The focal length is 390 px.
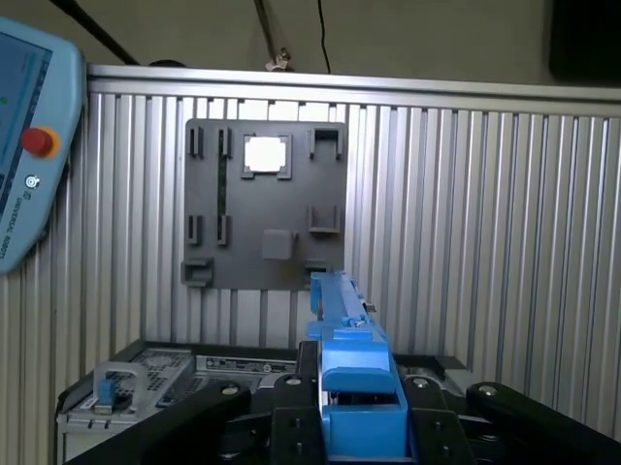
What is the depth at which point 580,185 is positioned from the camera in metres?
0.503

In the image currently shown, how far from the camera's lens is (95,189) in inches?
19.39

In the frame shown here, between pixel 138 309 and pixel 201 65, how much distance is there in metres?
1.042

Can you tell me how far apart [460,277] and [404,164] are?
0.545 ft

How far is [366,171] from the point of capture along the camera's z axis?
0.499 meters

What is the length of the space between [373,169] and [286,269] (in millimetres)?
172

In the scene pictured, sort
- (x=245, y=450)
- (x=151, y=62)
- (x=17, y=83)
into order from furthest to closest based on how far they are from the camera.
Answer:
1. (x=151, y=62)
2. (x=17, y=83)
3. (x=245, y=450)

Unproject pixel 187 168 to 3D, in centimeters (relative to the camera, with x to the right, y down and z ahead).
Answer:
(-15.5, -8.9, 48.7)

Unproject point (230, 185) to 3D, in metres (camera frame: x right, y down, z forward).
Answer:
(-0.101, -0.067, 0.487)

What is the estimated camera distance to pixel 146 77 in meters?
0.491

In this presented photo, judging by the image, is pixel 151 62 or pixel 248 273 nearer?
pixel 248 273

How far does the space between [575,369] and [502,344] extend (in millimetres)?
109

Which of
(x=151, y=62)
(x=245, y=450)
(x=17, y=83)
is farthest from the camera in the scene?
(x=151, y=62)

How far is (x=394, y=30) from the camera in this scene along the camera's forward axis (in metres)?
1.297

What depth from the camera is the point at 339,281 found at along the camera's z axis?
0.205 meters

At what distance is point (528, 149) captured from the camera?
50.3 cm

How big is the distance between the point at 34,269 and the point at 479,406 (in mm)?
559

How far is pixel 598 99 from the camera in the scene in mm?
493

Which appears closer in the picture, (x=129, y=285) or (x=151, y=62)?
(x=129, y=285)

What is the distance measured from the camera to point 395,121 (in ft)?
1.644

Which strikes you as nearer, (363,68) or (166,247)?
(166,247)

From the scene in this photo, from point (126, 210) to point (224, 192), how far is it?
5.16 inches

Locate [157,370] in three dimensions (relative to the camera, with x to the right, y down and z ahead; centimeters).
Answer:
(-17.2, 15.0, 43.2)
